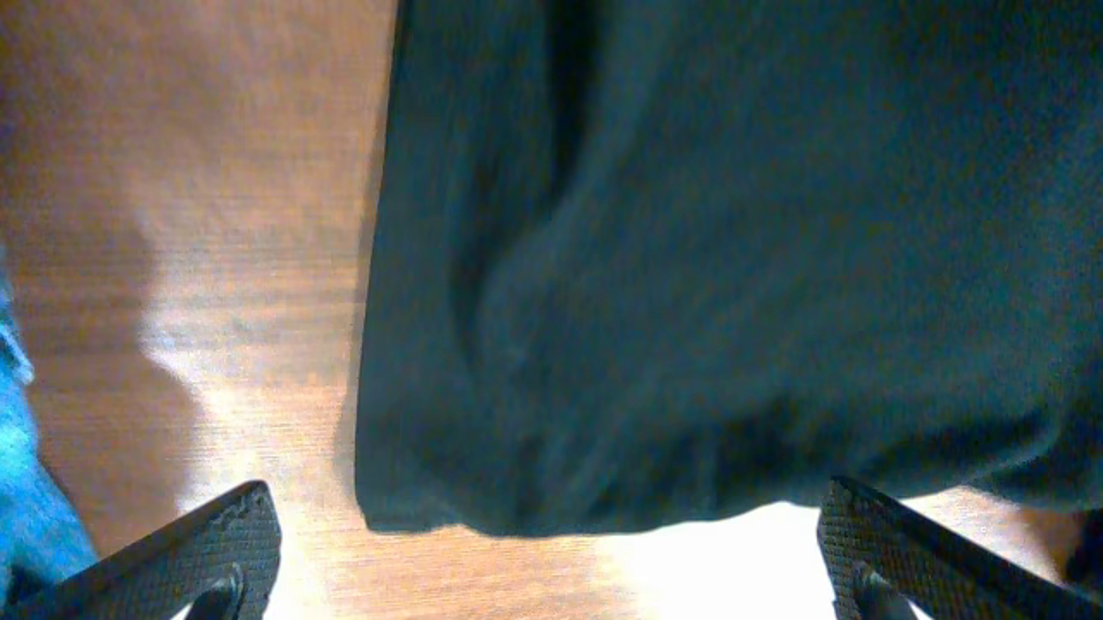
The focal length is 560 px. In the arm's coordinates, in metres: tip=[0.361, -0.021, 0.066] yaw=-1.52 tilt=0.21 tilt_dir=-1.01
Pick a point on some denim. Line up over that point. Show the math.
Denim: pixel (47, 551)
Going straight down, the gripper lands at: (502, 331)
Gap right in the picture ≈ -0.126 m
Gap up in the picture ≈ -0.051 m
Picture right, in the arm's axes = (cos(yaw), sin(yaw)) = (cos(-1.52), sin(-1.52)) = (0.051, -0.999)
Picture up, in the arm's axes = (-sin(yaw), cos(yaw)) = (0.999, 0.051)
Move = gap right × picture right + gap up × picture up = -0.126 × (0.051, -0.999) + (-0.051) × (0.999, 0.051) = (-0.057, 0.123) m
Goal = tip + move = (0.361, -0.021) + (-0.057, 0.123) = (0.304, 0.102) m
Distance to move = √((-0.057)² + 0.123²) = 0.136 m
Lined up already (within 0.02 m)? 0.136 ≥ 0.02, so no
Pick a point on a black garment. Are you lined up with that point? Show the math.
Black garment: pixel (736, 260)
Going straight down, the gripper lands at: (502, 331)
Gap right in the picture ≈ 0.075 m
Gap up in the picture ≈ 0.019 m
Picture right, in the arm's axes = (cos(yaw), sin(yaw)) = (cos(-1.52), sin(-1.52)) = (0.051, -0.999)
Picture up, in the arm's axes = (-sin(yaw), cos(yaw)) = (0.999, 0.051)
Move = gap right × picture right + gap up × picture up = 0.075 × (0.051, -0.999) + 0.019 × (0.999, 0.051) = (0.023, -0.074) m
Goal = tip + move = (0.361, -0.021) + (0.023, -0.074) = (0.384, -0.095) m
Distance to move = √(0.023² + (-0.074)²) = 0.077 m
Lined up (within 0.02 m)? 0.077 ≥ 0.02, so no
